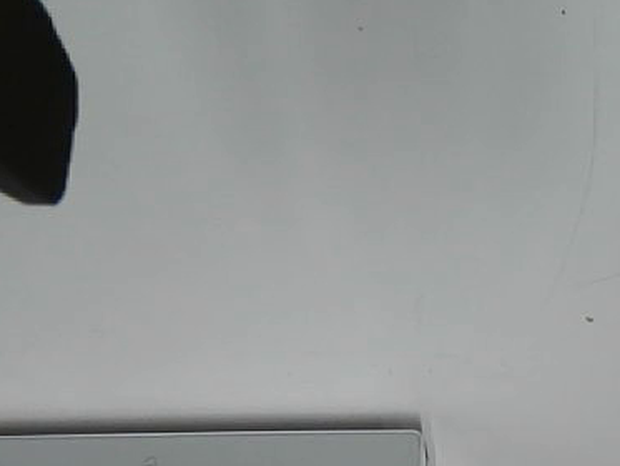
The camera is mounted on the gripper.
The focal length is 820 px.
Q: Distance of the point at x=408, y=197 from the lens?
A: ~43.4 cm
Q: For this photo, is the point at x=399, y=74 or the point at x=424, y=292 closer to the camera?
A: The point at x=399, y=74
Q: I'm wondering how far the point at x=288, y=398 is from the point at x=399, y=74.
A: ~24.1 cm
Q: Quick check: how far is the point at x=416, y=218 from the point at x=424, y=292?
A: ~5.2 cm
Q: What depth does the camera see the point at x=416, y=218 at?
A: ~44.1 cm
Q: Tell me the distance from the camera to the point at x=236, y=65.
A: ~40.1 cm
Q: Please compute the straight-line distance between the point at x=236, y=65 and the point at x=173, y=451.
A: ~26.6 cm
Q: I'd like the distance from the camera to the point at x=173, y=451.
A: ~53.9 cm
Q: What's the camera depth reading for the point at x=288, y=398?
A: ~53.8 cm
